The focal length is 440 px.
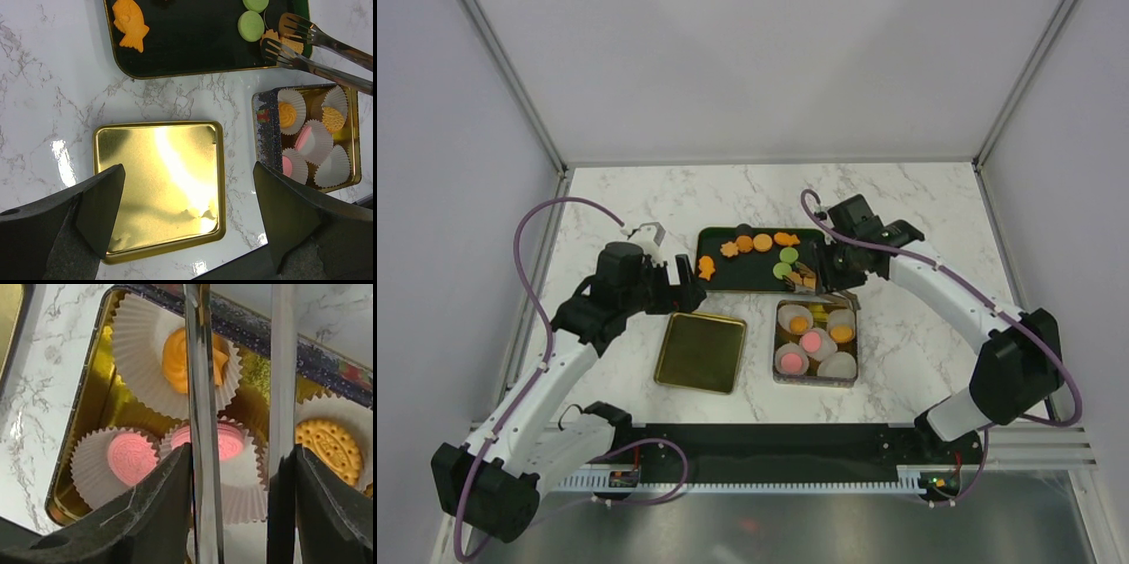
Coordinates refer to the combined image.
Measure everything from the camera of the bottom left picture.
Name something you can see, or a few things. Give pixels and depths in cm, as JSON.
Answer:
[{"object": "open tin", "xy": [367, 389], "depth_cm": 20.9}]

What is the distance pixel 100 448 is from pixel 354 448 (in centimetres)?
16.8

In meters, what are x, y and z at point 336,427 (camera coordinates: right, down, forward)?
(0.088, 0.002, 0.248)

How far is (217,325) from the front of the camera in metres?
0.211

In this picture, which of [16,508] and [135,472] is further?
[16,508]

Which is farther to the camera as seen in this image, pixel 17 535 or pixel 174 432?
pixel 17 535

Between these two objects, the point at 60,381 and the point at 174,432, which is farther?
the point at 60,381

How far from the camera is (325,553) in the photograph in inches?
3.52

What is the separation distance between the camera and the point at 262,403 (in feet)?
0.869

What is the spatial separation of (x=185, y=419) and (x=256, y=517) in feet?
0.244

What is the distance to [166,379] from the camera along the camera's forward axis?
267mm

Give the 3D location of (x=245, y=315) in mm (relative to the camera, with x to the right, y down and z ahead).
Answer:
(33, -61, 240)

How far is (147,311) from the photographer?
0.848ft

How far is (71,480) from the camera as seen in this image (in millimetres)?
309

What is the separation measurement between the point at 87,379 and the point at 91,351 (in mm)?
20

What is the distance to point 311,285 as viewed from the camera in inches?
9.20

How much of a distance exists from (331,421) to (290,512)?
139 millimetres

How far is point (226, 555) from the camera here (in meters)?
0.304
